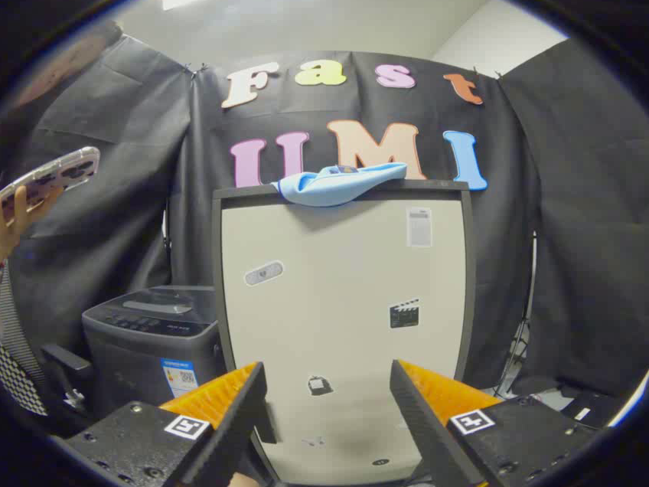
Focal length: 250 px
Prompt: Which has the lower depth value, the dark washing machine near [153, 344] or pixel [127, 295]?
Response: the dark washing machine near [153, 344]

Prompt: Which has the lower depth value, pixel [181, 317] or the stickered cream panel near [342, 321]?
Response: the stickered cream panel near [342, 321]

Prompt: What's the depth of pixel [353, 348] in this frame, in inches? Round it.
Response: 13 inches

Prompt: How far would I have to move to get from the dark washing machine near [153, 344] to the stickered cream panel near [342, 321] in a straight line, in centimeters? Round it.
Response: 33 centimeters

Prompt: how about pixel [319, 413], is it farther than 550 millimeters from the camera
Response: nope

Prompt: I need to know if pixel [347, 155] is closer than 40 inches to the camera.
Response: yep

